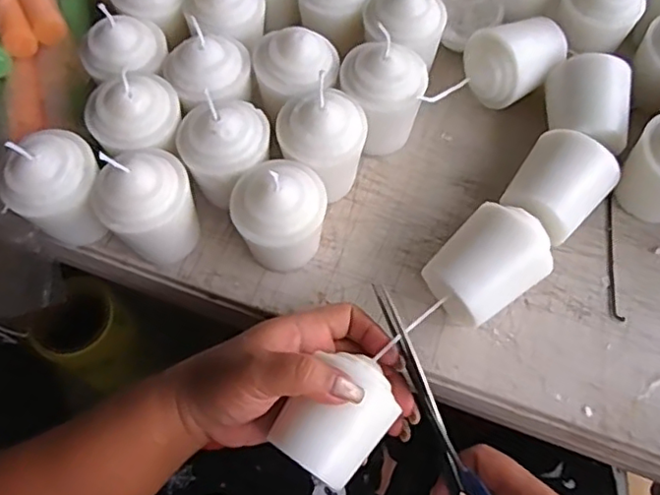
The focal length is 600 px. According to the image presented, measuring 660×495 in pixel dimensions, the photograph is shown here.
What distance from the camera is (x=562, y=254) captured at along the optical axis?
0.409 m

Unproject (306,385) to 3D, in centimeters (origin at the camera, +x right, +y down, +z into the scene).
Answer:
(-1.2, 6.8, 29.7)

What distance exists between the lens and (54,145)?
1.181 feet

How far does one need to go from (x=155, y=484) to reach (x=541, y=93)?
375 millimetres

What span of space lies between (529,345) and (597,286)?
0.211 ft

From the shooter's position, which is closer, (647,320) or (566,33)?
(647,320)

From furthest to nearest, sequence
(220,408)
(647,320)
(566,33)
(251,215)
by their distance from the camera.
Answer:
(566,33) > (647,320) > (251,215) > (220,408)

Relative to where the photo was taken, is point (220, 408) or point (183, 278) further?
point (183, 278)

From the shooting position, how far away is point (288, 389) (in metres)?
0.298

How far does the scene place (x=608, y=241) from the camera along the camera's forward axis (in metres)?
0.411

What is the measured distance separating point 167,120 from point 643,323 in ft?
1.085

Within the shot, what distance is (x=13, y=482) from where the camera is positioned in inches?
12.69

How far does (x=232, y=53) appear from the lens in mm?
400

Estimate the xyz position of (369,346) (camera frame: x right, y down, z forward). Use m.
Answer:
(0.023, 0.057, 0.349)

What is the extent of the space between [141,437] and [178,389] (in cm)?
3.4

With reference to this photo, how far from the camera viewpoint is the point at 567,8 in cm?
43.7

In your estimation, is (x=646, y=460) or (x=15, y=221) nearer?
(x=646, y=460)

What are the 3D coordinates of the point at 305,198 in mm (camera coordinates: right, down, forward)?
(-14, -29, 353)

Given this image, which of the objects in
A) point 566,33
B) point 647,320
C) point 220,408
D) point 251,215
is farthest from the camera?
point 566,33

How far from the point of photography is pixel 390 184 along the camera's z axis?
0.432 meters

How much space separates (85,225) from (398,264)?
205 millimetres

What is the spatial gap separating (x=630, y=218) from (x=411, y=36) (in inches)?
7.78

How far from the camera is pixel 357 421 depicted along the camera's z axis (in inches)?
12.62
